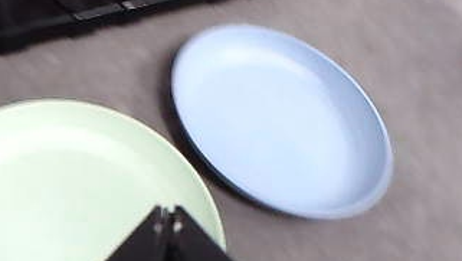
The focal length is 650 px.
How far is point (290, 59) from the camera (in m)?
0.612
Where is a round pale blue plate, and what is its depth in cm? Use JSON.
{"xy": [274, 113], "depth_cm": 56.9}
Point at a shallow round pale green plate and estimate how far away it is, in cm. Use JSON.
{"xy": [28, 196], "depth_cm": 42.9}
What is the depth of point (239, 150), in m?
0.526
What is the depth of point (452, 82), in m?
0.699
